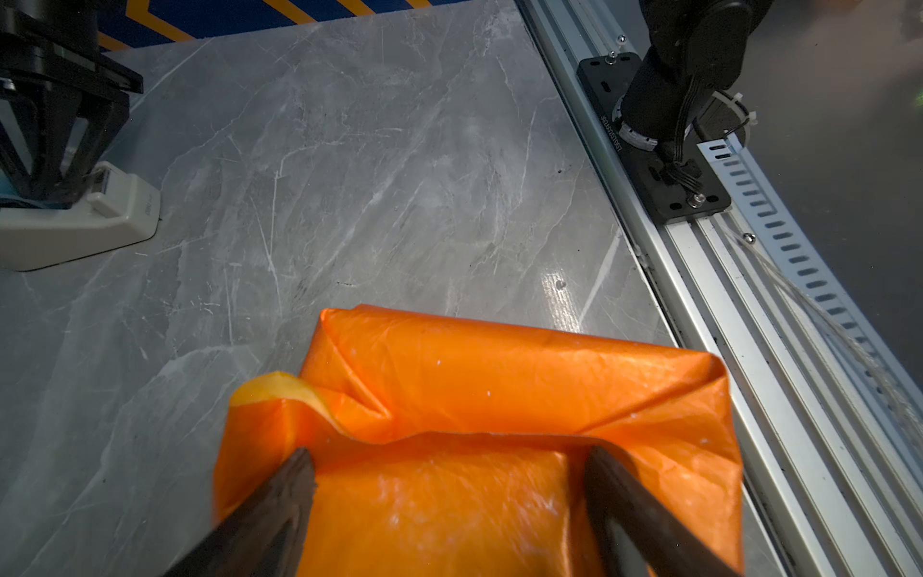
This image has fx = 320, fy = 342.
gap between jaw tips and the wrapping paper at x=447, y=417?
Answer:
It measures 0.014 m.
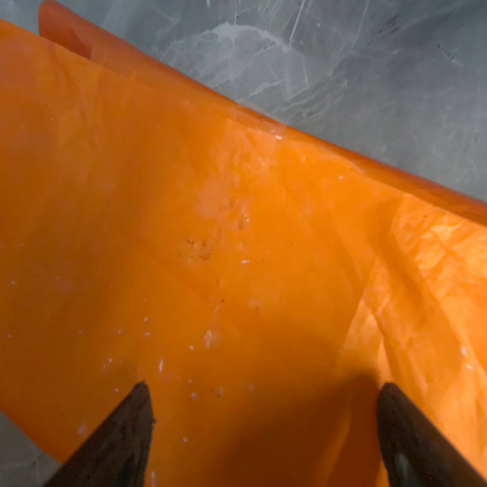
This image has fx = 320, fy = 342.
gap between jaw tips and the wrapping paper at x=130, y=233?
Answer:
It measures 0.078 m.
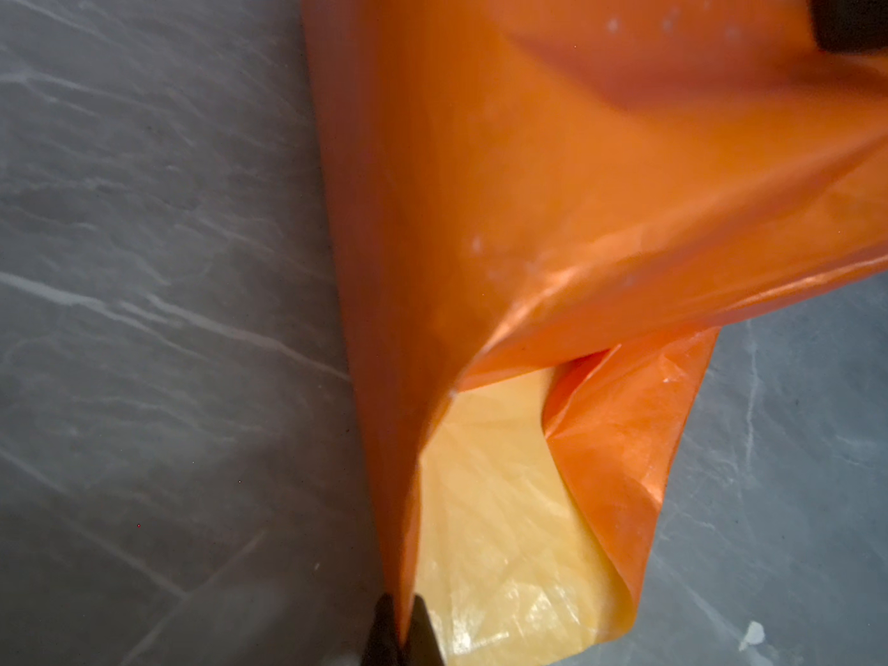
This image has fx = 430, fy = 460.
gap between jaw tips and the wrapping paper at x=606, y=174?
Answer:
It measures 0.089 m.
